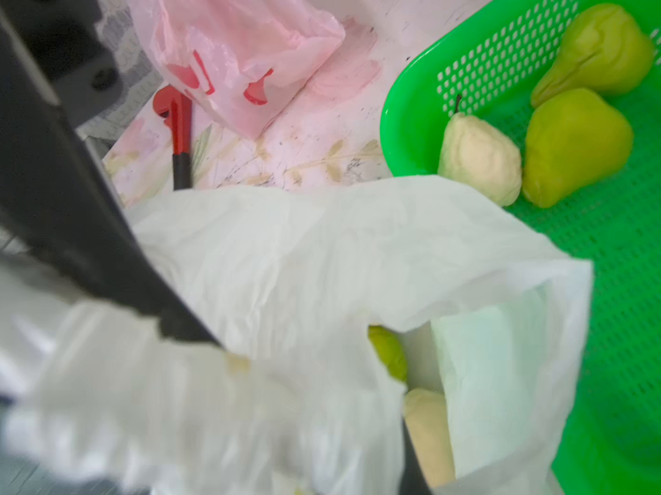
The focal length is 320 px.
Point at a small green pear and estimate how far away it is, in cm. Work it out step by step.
Location: (604, 57)
Edge pixels: (559, 47), (634, 87)
Span in pixels = √((634 - 559)² + (87 - 47)²) = 85 px
Physical span ≈ 6.5 cm
Distance = focal length · physical span / span in pixels = 320 · 6.5 / 85 = 24.5 cm
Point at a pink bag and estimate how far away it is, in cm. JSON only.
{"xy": [235, 38], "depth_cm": 31.0}
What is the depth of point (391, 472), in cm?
6.1
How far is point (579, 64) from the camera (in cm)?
25.4
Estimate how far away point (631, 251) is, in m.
0.263
